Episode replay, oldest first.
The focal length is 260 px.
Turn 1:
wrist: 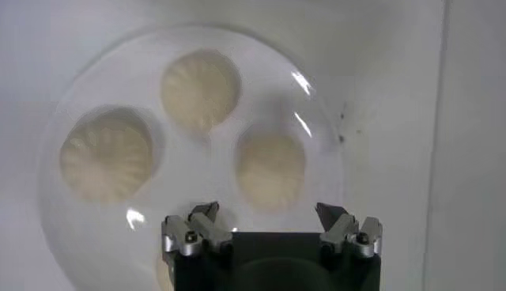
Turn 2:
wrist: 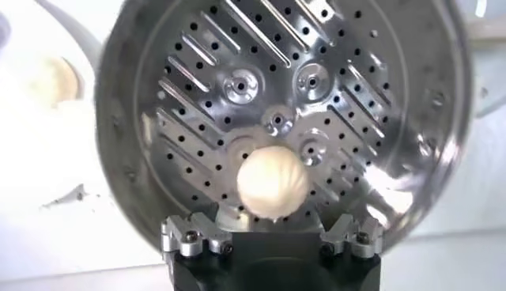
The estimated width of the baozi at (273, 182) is 2.9in.
